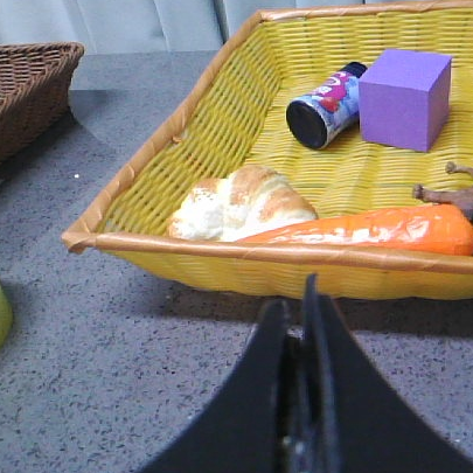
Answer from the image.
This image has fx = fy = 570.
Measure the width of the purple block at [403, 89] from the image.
0.075 m

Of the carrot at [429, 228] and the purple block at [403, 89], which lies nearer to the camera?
the carrot

